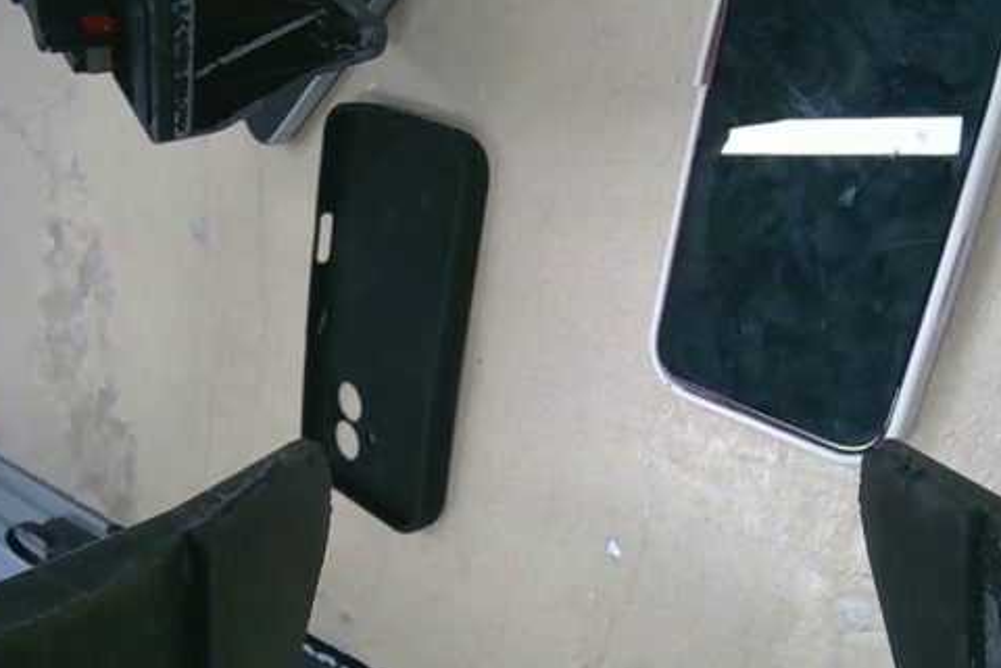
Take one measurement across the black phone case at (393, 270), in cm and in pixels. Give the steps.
True size ≈ 15.6 cm
Edge pixels: (368, 511), (410, 114)
Size in the image = √((410 - 368)² + (511 - 114)²) = 399 px
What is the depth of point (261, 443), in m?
0.411
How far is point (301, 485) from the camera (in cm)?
13.4
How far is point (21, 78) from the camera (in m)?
0.496
